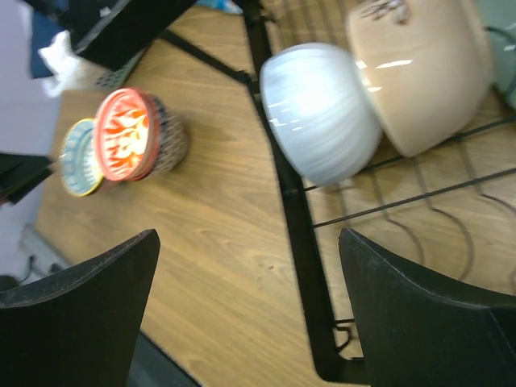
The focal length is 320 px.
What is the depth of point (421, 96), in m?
0.18
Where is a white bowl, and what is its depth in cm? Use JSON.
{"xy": [322, 109], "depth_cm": 21.1}
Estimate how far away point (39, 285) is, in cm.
8.7
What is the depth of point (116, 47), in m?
0.13
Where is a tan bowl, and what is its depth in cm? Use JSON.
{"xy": [419, 68], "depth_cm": 17.9}
